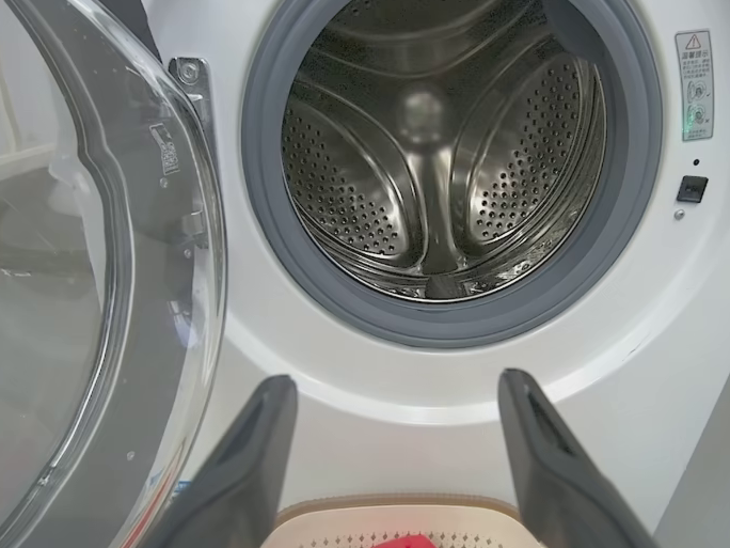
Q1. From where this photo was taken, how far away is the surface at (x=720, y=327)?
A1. 458mm.

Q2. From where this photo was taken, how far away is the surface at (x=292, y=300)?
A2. 466mm.

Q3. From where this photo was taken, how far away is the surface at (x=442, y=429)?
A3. 515mm.

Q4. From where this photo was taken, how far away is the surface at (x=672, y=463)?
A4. 532mm.

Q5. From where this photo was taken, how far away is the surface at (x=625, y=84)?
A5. 384mm.

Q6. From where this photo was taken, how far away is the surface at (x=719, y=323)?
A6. 456mm.

